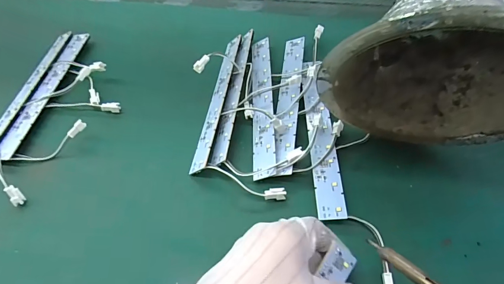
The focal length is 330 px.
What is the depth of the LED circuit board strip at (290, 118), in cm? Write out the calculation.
Endpoints: (294, 39), (281, 175)
True size ≈ 14.9 cm
Size in pixels = sqrt((294 - 281)^2 + (175 - 39)^2) = 137 px
Depth = focal length * true size / size in pixels = 330 * 14.9 / 137 = 35.9 cm
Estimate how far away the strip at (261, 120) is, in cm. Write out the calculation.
Endpoints: (262, 39), (264, 178)
True size ≈ 15.1 cm
Size in pixels = sqrt((264 - 262)^2 + (178 - 39)^2) = 139 px
Depth = focal length * true size / size in pixels = 330 * 15.1 / 139 = 35.8 cm
